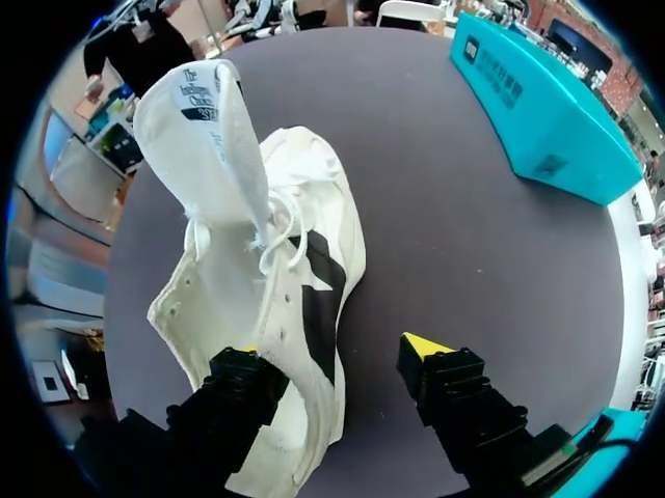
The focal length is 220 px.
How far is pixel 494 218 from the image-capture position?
0.193 m

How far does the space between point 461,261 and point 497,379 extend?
0.410 ft

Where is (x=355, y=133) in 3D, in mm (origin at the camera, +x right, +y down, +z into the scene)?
(9, -143, 229)

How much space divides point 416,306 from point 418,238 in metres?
0.061

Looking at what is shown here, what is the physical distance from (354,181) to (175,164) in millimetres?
168

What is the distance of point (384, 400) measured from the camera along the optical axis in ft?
0.507

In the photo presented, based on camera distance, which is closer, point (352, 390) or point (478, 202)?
point (352, 390)

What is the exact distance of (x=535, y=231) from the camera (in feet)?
0.610

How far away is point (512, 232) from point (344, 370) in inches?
8.63

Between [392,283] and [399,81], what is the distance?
0.317 metres

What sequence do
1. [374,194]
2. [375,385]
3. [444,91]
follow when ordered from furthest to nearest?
[444,91] → [374,194] → [375,385]

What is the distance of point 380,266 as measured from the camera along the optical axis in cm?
18.6

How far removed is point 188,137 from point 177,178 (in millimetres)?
20

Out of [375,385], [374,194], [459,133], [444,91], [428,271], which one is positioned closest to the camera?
[375,385]

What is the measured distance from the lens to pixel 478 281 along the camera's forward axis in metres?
0.177

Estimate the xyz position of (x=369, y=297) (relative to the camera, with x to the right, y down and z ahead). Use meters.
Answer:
(0.018, 0.035, 0.180)

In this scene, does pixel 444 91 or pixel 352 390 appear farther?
pixel 444 91

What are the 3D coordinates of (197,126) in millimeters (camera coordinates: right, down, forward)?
(-62, -53, 62)

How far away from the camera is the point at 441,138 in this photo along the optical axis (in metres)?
0.224

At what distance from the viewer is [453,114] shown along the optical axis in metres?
0.237

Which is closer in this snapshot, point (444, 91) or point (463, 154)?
point (463, 154)

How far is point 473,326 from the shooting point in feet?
0.547

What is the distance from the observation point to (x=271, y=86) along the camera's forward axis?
276 mm
